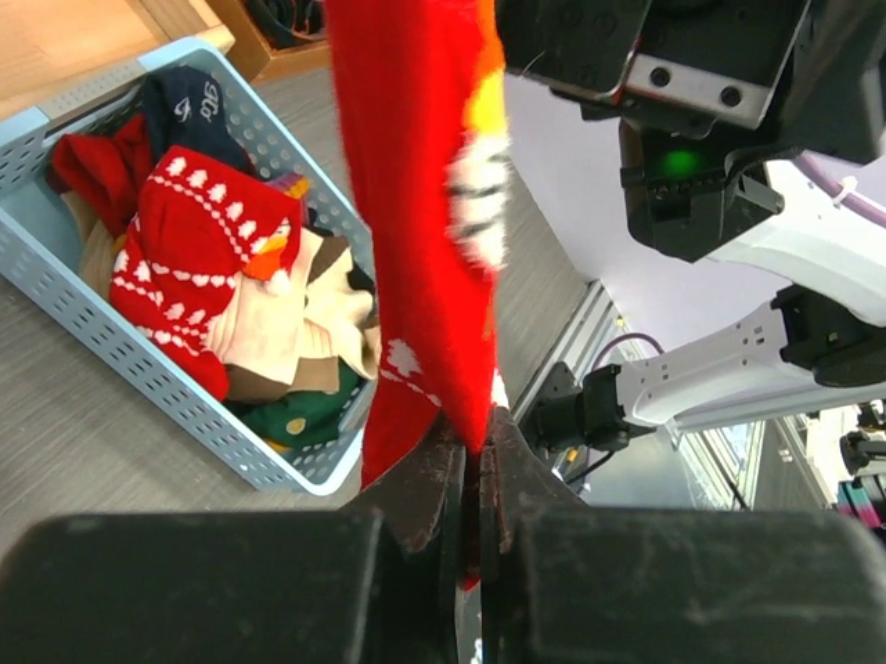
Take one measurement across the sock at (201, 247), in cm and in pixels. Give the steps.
Physical size ~ 12.8 cm
Edges: (160, 348), (232, 171)
Apparent size = sqrt((232 - 160)**2 + (348 - 171)**2) = 191 px
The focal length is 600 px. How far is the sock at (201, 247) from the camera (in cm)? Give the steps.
Distance = focal length * physical size / apparent size = 600 * 12.8 / 191 = 40.2 cm
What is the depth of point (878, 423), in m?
1.380
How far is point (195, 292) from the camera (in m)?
0.394
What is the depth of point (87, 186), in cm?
39.0
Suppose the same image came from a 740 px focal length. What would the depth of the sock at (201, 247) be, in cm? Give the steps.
Distance = focal length * physical size / apparent size = 740 * 12.8 / 191 = 49.6 cm
